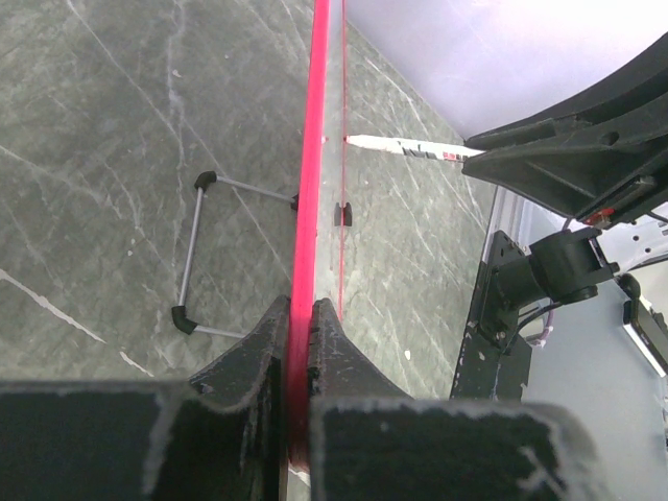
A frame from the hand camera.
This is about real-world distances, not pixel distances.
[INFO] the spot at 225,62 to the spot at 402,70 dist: 387 mm
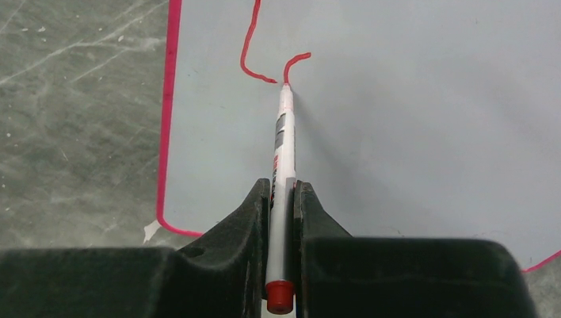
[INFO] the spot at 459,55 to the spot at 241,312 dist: 185 mm
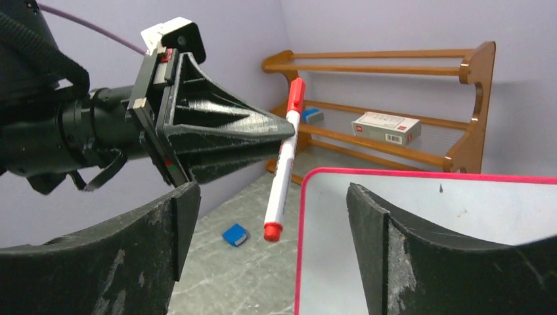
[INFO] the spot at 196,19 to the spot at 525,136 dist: 695 mm
